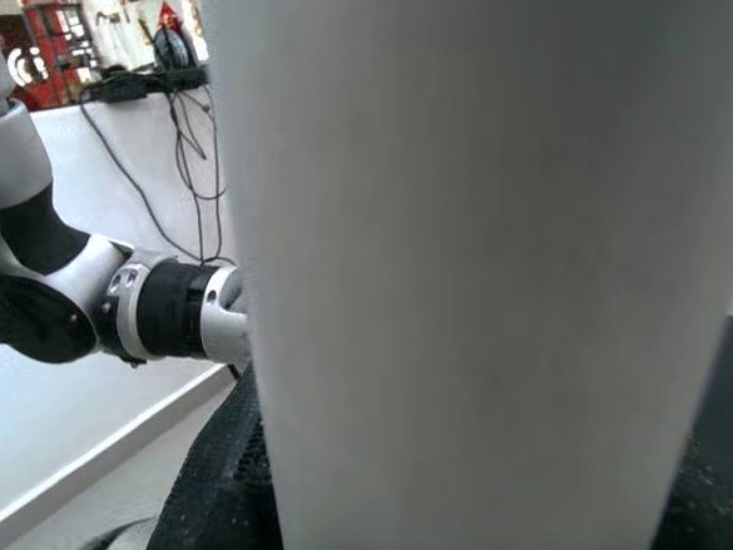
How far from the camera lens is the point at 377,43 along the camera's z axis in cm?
4.4

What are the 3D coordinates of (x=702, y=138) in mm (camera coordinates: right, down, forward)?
(30, -12, 44)

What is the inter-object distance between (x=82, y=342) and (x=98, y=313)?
2.0 centimetres

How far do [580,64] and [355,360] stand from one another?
0.118 feet

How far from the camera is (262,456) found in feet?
0.23

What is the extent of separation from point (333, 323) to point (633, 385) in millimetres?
33

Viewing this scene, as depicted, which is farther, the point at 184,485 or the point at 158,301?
the point at 158,301

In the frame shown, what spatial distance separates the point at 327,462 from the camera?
63 mm

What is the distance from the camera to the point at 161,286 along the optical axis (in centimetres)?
31.4

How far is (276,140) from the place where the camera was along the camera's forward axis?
51mm

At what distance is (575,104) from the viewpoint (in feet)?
0.14

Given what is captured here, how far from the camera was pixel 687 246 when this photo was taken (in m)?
0.05

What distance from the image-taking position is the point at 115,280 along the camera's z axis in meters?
0.32

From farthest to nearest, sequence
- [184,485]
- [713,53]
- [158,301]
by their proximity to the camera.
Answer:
[158,301]
[184,485]
[713,53]

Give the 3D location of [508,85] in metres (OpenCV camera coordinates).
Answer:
(0.012, -0.016, 0.043)

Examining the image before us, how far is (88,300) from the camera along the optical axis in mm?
311

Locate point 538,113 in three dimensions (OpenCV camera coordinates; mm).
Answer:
(15, -14, 43)

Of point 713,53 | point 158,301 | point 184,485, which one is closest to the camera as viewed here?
point 713,53

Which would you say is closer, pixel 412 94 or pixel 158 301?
pixel 412 94

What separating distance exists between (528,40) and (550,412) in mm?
37

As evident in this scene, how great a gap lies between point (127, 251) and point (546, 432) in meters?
0.33

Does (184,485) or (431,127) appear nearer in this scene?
(431,127)
